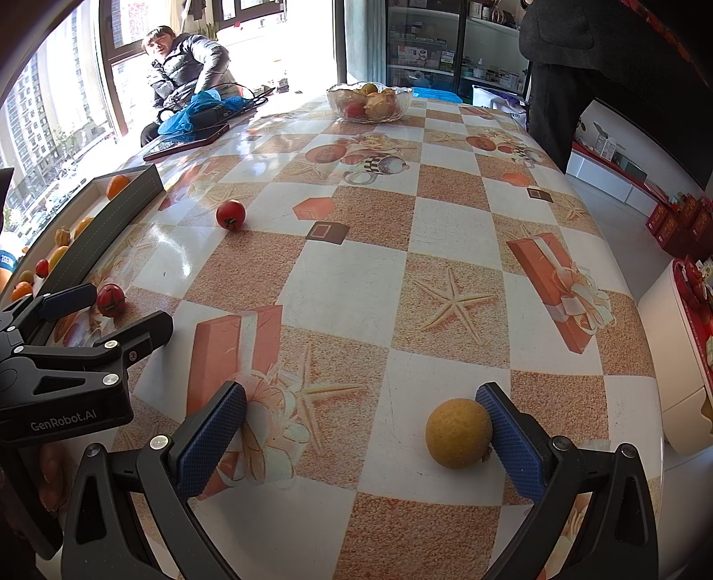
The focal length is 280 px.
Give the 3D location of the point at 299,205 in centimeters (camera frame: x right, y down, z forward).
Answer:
(-4.5, -7.5, 19.5)

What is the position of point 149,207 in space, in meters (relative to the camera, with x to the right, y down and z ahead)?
(-0.222, -0.103, 0.215)

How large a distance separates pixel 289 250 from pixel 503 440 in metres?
0.151

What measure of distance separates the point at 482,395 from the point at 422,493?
0.047 m

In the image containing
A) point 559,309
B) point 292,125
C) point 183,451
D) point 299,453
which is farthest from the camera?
point 292,125

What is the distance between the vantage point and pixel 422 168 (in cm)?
23.1

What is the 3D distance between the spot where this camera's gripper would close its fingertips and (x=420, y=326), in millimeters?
39

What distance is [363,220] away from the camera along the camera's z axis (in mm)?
181

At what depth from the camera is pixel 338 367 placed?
0.395 ft

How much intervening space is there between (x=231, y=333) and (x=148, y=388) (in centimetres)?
5.8

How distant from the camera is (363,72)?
42.16 inches

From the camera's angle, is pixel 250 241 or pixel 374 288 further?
pixel 250 241

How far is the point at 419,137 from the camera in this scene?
0.286 meters

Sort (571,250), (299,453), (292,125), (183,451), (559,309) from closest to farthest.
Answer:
(183,451) < (299,453) < (559,309) < (571,250) < (292,125)

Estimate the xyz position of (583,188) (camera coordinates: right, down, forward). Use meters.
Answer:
(1.552, -0.807, 1.305)

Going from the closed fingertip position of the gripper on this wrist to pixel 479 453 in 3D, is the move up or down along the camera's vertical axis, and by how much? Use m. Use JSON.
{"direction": "down", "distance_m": 0.018}

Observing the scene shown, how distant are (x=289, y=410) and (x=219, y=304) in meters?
0.074

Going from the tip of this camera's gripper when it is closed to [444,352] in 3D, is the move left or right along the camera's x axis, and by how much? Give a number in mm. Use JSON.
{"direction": "right", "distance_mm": 39}

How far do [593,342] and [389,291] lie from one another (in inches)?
5.14

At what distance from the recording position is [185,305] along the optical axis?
0.462ft

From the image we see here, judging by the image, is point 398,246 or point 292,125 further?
point 292,125

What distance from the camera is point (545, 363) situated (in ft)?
0.382

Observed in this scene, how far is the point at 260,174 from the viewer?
0.229 metres

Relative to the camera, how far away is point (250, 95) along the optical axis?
34.90 inches

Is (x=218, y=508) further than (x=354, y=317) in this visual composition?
No

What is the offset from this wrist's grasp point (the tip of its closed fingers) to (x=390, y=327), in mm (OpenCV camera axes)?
(14, -26, 3)

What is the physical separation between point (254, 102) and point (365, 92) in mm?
301
